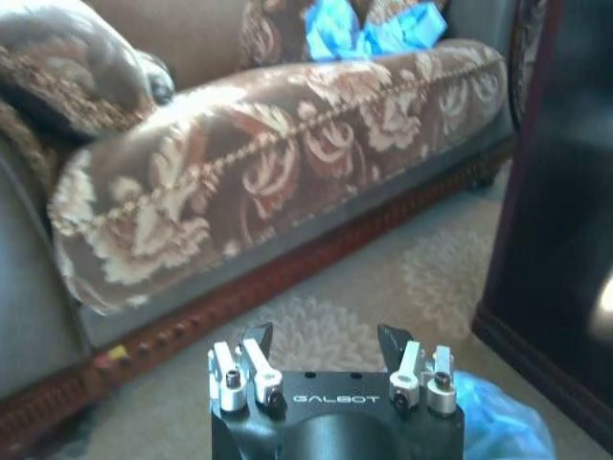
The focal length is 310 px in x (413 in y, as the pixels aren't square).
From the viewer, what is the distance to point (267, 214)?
0.68 metres

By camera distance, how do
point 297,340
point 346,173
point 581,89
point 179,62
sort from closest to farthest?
point 581,89 → point 346,173 → point 297,340 → point 179,62

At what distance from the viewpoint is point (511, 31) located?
3.592 feet

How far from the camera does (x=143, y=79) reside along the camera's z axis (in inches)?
28.17

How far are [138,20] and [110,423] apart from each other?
3.445 ft

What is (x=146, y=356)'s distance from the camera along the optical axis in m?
0.71

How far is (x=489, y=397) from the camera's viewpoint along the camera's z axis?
1.363ft

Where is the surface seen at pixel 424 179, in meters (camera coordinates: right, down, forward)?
(0.393, -0.139, 1.076)

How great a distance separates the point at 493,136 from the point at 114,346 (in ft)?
4.35

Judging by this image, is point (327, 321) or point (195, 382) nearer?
point (195, 382)

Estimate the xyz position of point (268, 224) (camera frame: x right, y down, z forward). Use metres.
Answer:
(-0.093, -0.014, 0.690)

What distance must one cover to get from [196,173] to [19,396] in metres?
0.47

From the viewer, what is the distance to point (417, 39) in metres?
1.04

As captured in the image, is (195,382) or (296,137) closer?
(296,137)

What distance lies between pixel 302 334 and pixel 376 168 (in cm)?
39.7

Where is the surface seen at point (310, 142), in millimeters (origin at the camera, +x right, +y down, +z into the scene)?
(0, -153, 701)

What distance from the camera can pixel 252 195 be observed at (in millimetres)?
656

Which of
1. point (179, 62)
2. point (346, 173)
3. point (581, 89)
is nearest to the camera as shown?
point (581, 89)

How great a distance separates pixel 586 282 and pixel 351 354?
1.680 feet

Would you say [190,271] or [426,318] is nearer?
[190,271]

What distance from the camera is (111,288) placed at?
559 mm

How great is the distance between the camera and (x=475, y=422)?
1.338ft

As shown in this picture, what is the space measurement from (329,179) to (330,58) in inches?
18.72
